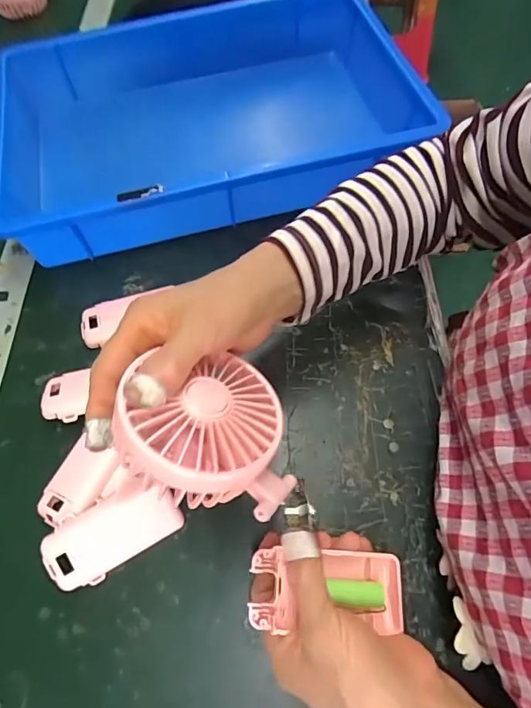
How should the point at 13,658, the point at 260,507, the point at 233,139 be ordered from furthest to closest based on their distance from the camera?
the point at 233,139
the point at 13,658
the point at 260,507

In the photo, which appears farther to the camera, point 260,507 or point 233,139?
point 233,139

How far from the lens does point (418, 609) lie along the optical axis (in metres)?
0.315

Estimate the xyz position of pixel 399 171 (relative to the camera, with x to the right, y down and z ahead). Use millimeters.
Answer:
(97, -134, 316)

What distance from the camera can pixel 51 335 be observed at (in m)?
0.417

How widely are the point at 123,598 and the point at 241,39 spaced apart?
0.654m

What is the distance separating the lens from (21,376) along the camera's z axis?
0.402 metres

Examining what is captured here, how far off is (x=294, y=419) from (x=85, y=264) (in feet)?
0.878

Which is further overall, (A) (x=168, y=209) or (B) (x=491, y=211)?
(A) (x=168, y=209)

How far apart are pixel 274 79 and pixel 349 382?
0.458m

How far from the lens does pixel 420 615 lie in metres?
0.314

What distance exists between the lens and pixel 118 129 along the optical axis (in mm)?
598

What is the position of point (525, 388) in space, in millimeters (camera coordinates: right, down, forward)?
(129, 16, 223)

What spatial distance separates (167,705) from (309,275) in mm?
295

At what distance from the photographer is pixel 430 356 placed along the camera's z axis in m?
0.395

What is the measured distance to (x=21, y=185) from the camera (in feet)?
1.359

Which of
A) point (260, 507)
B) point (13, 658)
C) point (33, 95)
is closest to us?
point (260, 507)

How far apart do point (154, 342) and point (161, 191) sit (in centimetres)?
19.5

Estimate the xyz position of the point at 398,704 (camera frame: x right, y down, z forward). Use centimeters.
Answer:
(6.2, 16.4, 21.8)

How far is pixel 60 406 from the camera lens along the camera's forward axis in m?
0.361

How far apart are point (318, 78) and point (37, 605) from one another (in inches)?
26.55

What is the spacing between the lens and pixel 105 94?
56.1cm
